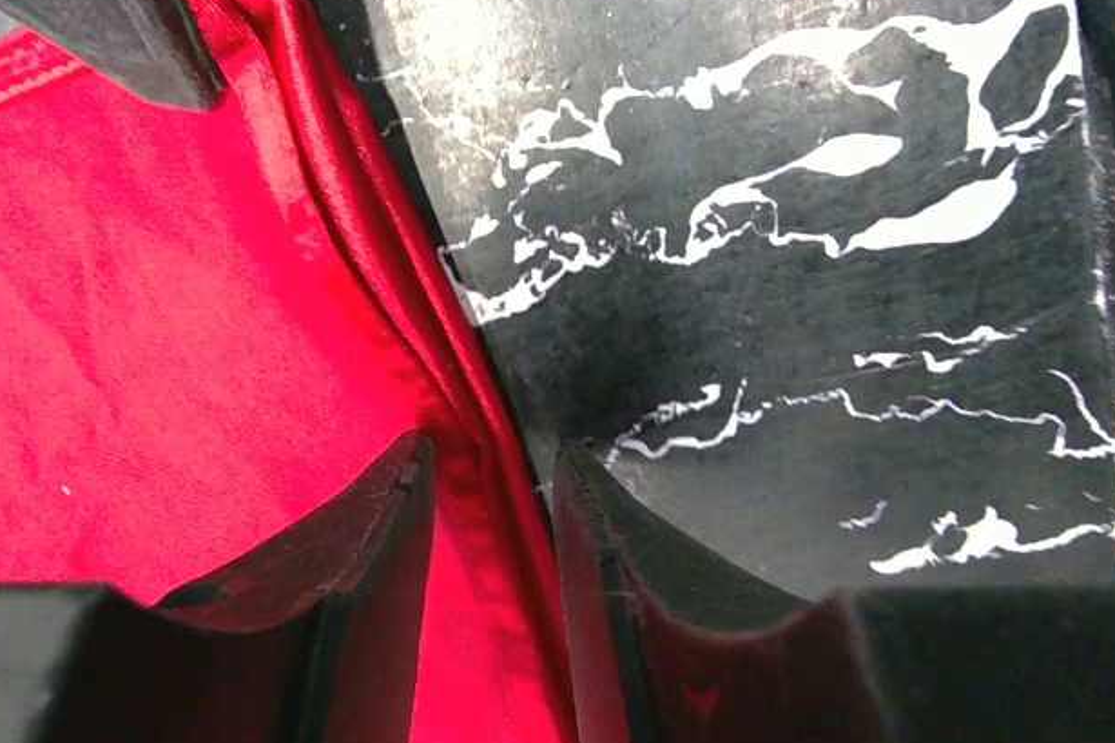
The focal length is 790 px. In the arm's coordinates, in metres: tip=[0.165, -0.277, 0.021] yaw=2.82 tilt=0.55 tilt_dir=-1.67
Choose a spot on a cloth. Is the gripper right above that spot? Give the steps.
Cloth: at (107, 327)
Spot straight below the gripper: (490, 450)
Gap right in the image ≈ -0.078 m
Gap up in the image ≈ 0.020 m
Image right, in the arm's axes = (cos(yaw), sin(yaw)) = (cos(2.82), sin(2.82)) = (-0.949, 0.316)
Image up, in the arm's axes = (-sin(yaw), cos(yaw)) = (-0.316, -0.949)
Move = gap right × image right + gap up × image up = -0.078 × (-0.949, 0.316) + 0.020 × (-0.316, -0.949) = (0.068, -0.044) m
New position = tip + move = (0.165, -0.277) + (0.068, -0.044) = (0.233, -0.321) m
Length of the move = √(0.068² + (-0.044)²) = 0.081 m
Lined up (within 0.02 m)? 0.081 ≥ 0.02, so no
